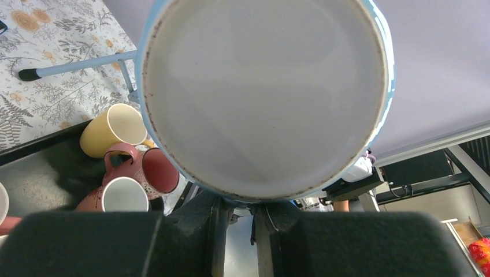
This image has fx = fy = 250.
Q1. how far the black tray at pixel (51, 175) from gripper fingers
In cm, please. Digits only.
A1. 39.9

